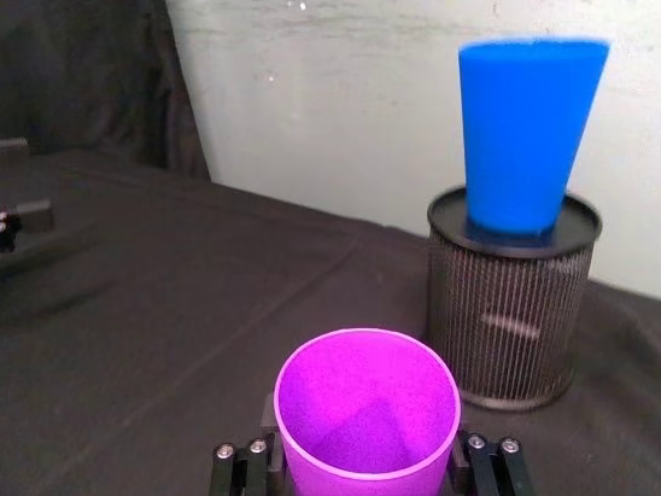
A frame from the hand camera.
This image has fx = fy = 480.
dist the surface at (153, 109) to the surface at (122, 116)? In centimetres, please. Somewhere around 6.6 cm.
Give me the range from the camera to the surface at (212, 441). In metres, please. 0.248 m.
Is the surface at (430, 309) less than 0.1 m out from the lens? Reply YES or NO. NO
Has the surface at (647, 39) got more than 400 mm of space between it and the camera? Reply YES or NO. YES
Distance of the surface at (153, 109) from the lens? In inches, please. 35.2 in, roughly.
